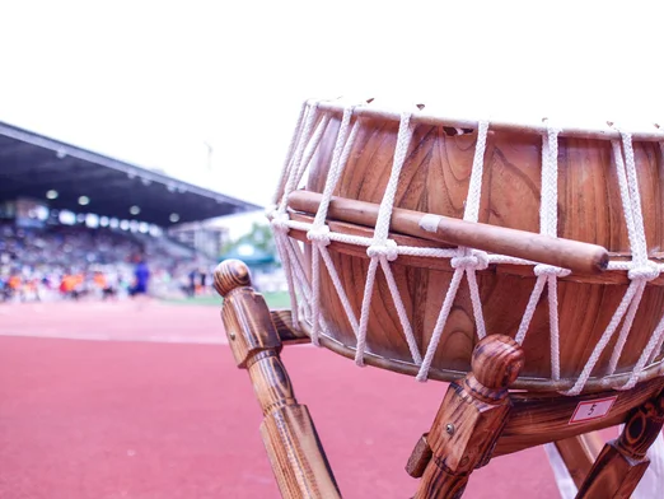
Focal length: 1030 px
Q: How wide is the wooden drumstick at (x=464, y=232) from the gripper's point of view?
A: Close to 2.4 cm.
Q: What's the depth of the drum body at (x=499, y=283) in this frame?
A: Around 113.7 cm.
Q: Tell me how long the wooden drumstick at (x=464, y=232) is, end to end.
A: 33.2 cm or so.
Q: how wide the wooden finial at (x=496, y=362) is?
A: About 5.3 cm, judging by the image.
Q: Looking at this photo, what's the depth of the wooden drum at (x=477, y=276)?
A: Roughly 113.3 cm.
